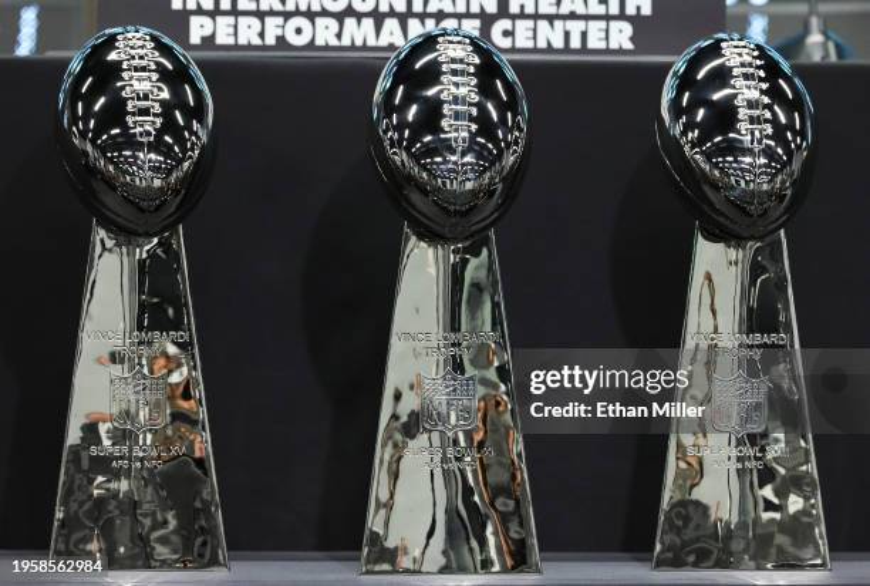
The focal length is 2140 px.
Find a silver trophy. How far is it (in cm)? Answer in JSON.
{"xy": [448, 316], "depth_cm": 224.8}
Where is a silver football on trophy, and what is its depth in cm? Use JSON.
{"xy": [449, 132], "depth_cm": 216.6}
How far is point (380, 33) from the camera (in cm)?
248.2
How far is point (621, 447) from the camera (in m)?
2.43
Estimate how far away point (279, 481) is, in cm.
241.9
